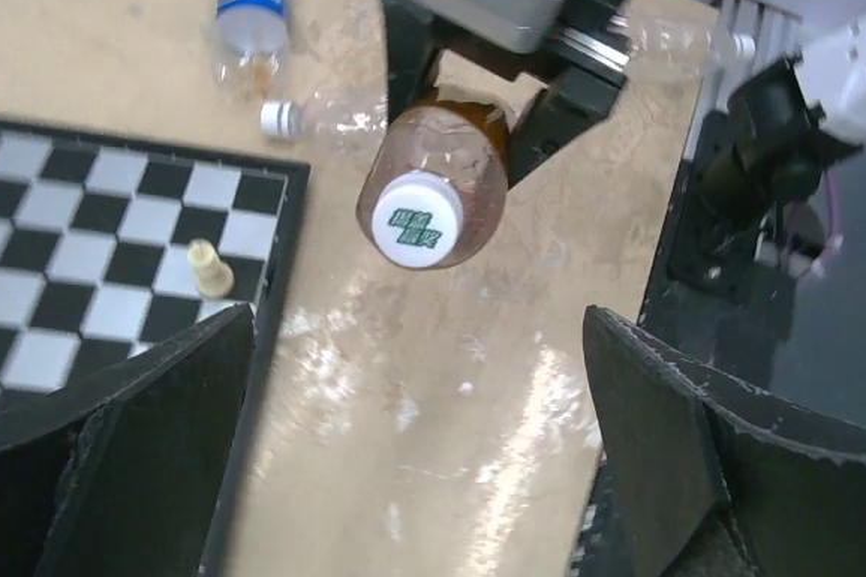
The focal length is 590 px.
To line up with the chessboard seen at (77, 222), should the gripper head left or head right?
Left

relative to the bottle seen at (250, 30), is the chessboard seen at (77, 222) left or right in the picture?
Left

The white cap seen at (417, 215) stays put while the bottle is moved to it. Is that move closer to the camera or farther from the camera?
Closer

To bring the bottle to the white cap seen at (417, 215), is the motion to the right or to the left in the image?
Right

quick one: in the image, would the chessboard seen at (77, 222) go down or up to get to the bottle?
Up

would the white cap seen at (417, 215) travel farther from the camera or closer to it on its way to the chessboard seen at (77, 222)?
Farther

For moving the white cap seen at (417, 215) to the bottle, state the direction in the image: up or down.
Up

